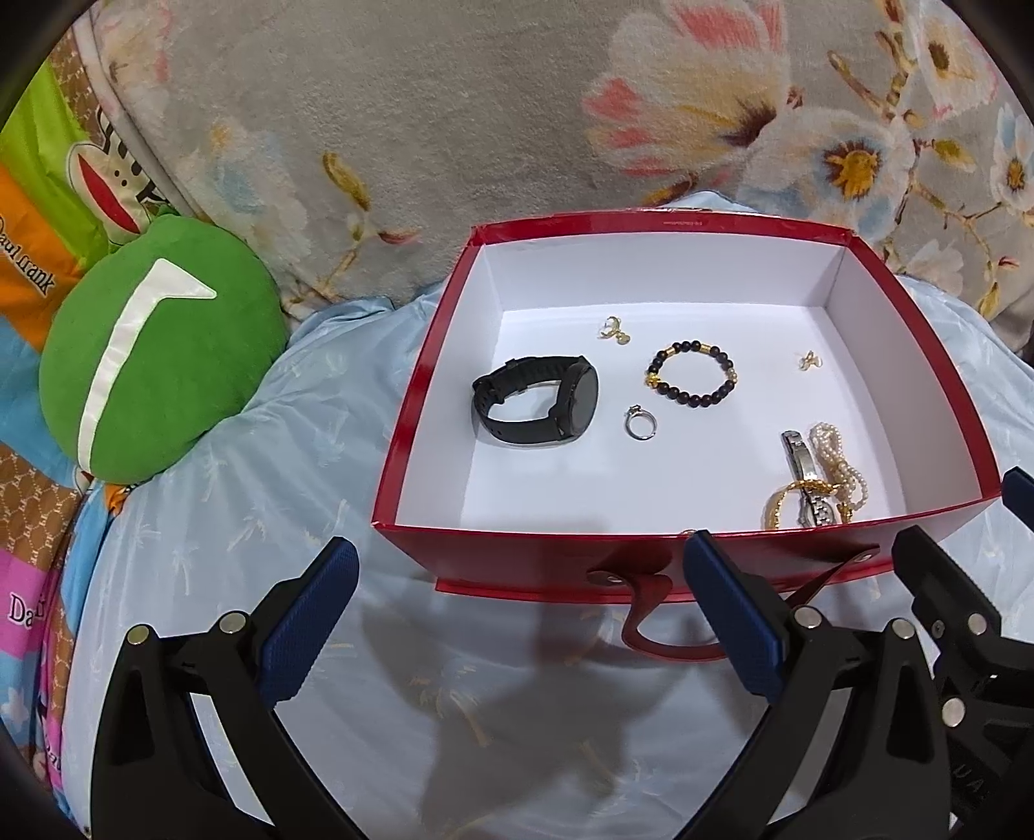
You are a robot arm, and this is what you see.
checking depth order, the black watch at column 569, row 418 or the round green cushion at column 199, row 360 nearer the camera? Looks like the black watch.
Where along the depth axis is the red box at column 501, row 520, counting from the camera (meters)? Its depth is about 0.233 meters.
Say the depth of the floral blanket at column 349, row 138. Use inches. Its depth is about 10.0 inches.
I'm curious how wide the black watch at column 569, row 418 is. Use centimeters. It measures about 8.1 centimeters.
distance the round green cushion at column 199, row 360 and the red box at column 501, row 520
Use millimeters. 366 millimeters
